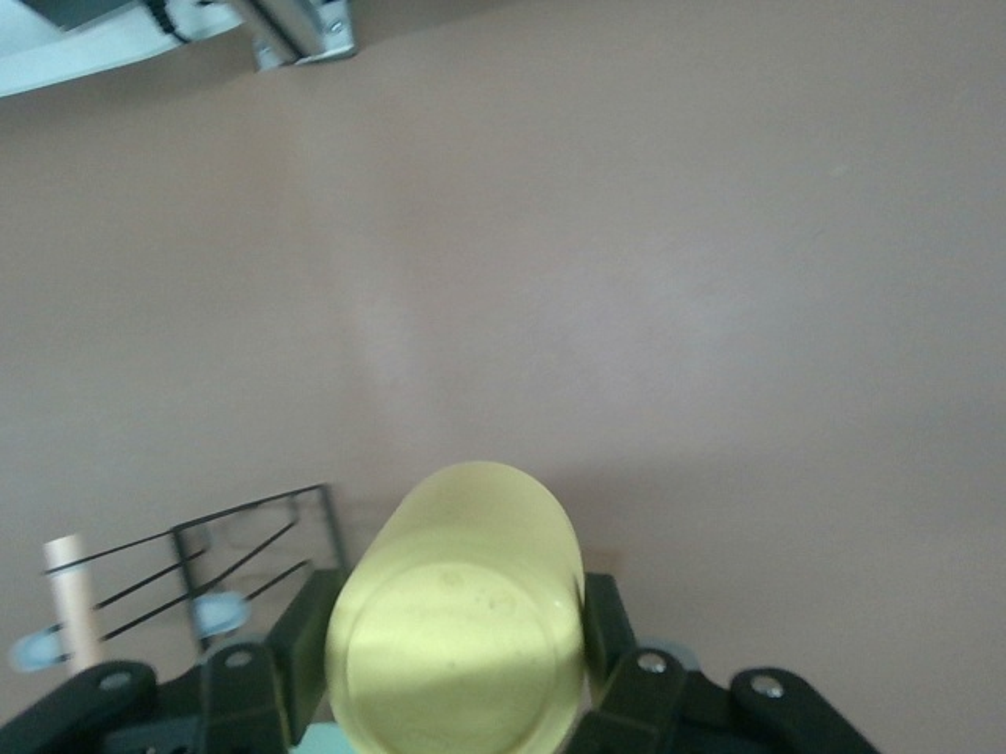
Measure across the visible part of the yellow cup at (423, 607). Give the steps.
True span ≈ 5.3 cm
Endpoints: (335, 607), (580, 607)
Span in the image = 580 − 335 = 245 px
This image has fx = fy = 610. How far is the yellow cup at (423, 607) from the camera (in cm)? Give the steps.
Depth = focal length × true span ÷ span in the image = 610 × 5.3 ÷ 245 = 13.2 cm
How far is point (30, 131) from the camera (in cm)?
51.4
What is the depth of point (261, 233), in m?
0.483
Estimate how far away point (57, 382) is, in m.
0.504
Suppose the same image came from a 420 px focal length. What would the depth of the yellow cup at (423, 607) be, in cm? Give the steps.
Depth = focal length × true span ÷ span in the image = 420 × 5.3 ÷ 245 = 9.1 cm
